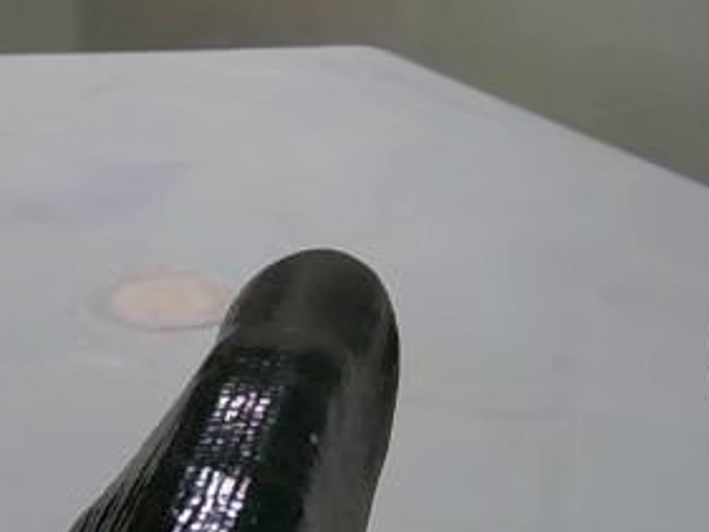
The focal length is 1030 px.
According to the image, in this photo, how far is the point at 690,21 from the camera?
0.836 metres

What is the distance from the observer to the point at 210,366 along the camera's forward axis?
7.7 cm

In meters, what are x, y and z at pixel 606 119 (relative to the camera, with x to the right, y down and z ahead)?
(0.230, -0.133, 0.913)

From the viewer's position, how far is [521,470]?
0.345 meters

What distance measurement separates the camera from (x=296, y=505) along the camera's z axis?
6.5cm

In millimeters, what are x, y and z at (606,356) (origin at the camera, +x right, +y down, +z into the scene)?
(106, 38, 421)

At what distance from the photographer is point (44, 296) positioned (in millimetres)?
427

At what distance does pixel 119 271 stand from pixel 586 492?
8.69 inches

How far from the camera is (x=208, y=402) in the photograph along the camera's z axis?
0.235ft

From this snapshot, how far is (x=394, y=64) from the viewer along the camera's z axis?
0.843m

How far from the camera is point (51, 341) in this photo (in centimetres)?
39.5

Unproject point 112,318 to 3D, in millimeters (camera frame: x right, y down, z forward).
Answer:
(-92, 20, 414)

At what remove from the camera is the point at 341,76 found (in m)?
0.827
